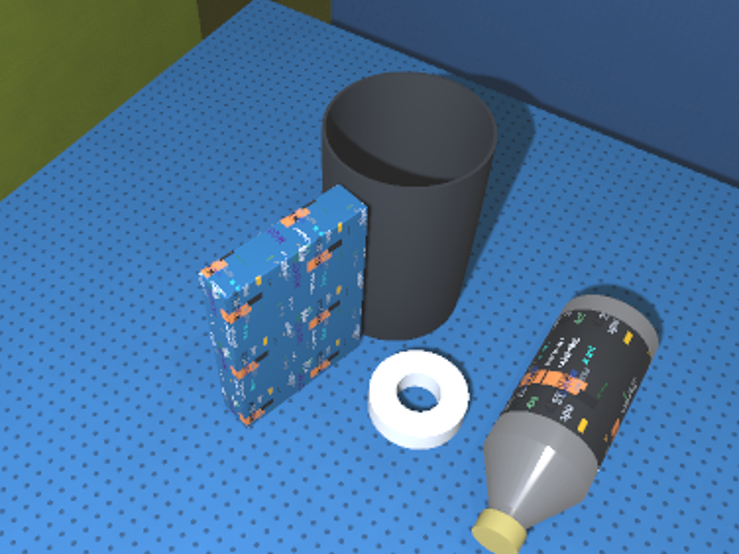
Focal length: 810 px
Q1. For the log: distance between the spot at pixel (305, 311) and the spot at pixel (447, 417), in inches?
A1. 5 in.

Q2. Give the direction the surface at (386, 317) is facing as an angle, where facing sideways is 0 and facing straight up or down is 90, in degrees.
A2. 2 degrees.

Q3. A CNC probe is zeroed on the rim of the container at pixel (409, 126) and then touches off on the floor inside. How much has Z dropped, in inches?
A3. 6 in.

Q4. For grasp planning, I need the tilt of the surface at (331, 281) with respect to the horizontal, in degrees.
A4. 90 degrees.

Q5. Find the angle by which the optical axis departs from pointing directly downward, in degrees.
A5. 38 degrees.

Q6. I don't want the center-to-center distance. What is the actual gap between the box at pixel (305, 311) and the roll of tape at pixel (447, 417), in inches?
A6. 1 in.

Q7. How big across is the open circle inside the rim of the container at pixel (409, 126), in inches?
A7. 4 in.

